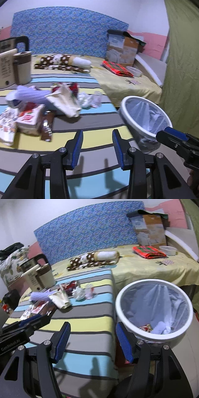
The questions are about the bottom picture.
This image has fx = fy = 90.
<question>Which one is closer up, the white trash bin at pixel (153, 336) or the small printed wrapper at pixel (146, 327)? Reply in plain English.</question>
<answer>Going with the white trash bin.</answer>
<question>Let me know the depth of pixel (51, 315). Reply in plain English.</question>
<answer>Looks like 29.3 centimeters.</answer>
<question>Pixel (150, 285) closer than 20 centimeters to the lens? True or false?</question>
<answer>False</answer>
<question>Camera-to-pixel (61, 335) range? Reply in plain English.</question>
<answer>That's 8.5 centimeters.</answer>
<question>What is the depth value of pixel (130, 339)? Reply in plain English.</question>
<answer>It's 8.2 centimeters away.</answer>
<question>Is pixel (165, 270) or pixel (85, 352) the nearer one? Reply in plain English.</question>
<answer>Pixel (85, 352) is nearer.</answer>
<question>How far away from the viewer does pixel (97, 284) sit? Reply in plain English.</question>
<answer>Looks like 38.3 centimeters.</answer>
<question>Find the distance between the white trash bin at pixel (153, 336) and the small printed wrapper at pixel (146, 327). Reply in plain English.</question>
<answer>16.5 centimeters</answer>
